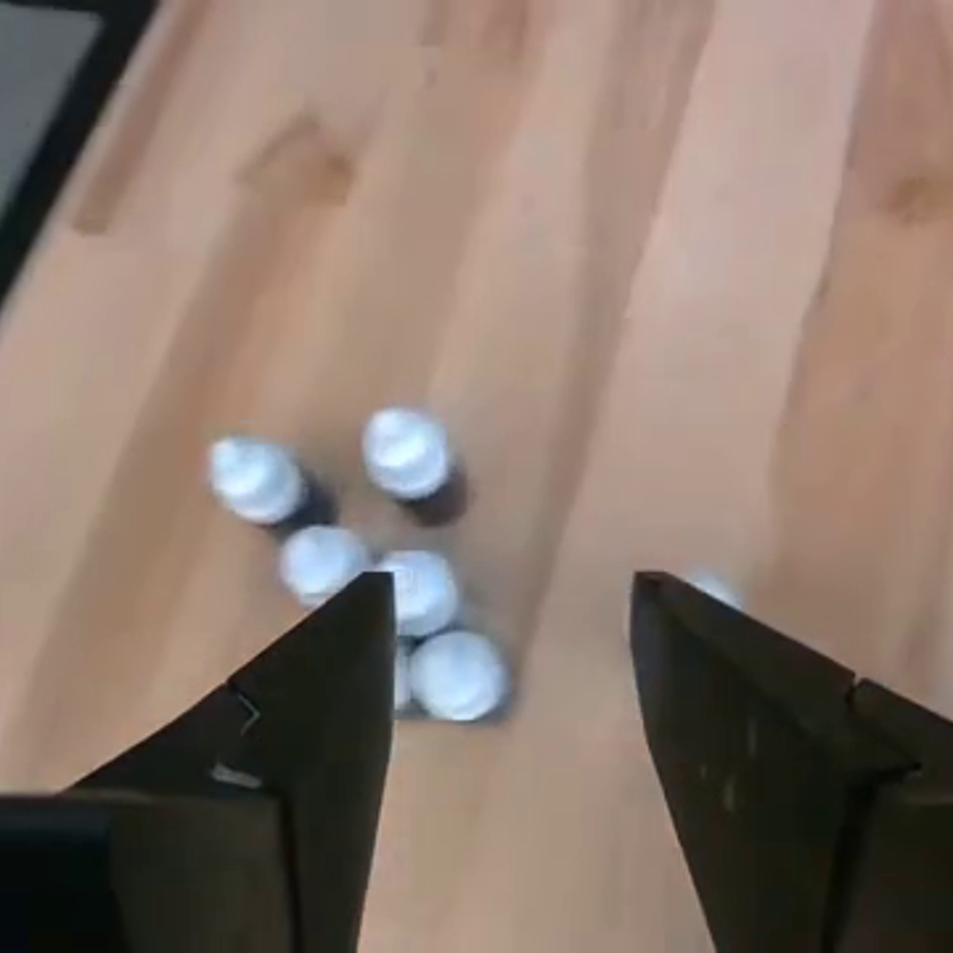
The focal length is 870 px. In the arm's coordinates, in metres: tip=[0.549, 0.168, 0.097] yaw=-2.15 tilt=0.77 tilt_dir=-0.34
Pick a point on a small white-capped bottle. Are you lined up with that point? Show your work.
Small white-capped bottle: at (268, 491)
Going straight down, the gripper lands at: (592, 713)
Error right in the image ≈ -0.065 m
Error up in the image ≈ 0.045 m
Image right, in the arm's axes = (cos(yaw), sin(yaw)) = (cos(-2.15), sin(-2.15)) = (-0.547, -0.837)
Image up, in the arm's axes = (-sin(yaw), cos(yaw)) = (0.837, -0.547)
Move = error right × image right + error up × image up = -0.065 × (-0.547, -0.837) + 0.045 × (0.837, -0.547) = (0.073, 0.030) m
New position = tip + move = (0.549, 0.168) + (0.073, 0.030) = (0.622, 0.198) m
Length of the move = √(0.073² + 0.030²) = 0.079 m
Lined up (within 0.02 m)? 0.079 ≥ 0.02, so no
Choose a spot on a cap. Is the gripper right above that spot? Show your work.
Cap: at (461, 684)
Going straight down, the gripper lands at: (592, 713)
Error right in the image ≈ -0.021 m
Error up in the image ≈ 0.002 m
Image right, in the arm's axes = (cos(yaw), sin(yaw)) = (cos(-2.15), sin(-2.15)) = (-0.547, -0.837)
Image up, in the arm's axes = (-sin(yaw), cos(yaw)) = (0.837, -0.547)
Move = error right × image right + error up × image up = -0.021 × (-0.547, -0.837) + 0.002 × (0.837, -0.547) = (0.013, 0.016) m
New position = tip + move = (0.549, 0.168) + (0.013, 0.016) = (0.562, 0.184) m
Length of the move = √(0.013² + 0.016²) = 0.021 m
Lined up (within 0.02 m)? 0.021 ≥ 0.02, so no
